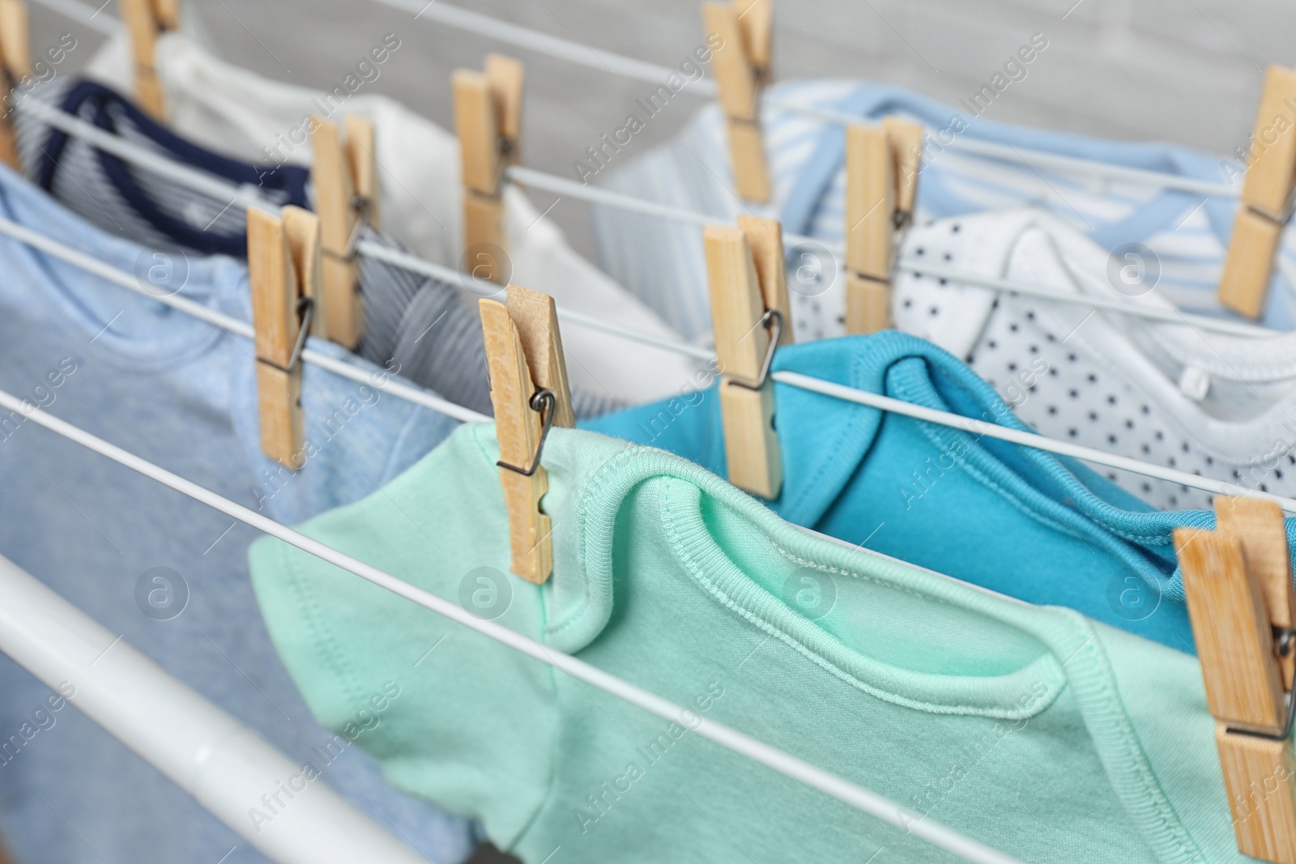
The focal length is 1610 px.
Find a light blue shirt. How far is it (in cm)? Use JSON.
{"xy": [940, 194], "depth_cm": 52.7}
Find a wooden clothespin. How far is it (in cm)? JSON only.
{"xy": [525, 414], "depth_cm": 35.6}
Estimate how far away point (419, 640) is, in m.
0.415
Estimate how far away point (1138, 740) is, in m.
0.316
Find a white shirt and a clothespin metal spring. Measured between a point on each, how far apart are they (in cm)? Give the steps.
White shirt: pixel (412, 198), depth ≈ 53.4 cm
Clothespin metal spring: pixel (546, 414), depth ≈ 36.3 cm
Difference across the image ≈ 9.2 cm
Depth difference = 53.4 - 36.3 = 17.1 cm
Distance = √(difference across the image² + depth difference²) = √(9.2² + 17.1²) = 19.4 cm
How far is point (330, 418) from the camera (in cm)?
41.7
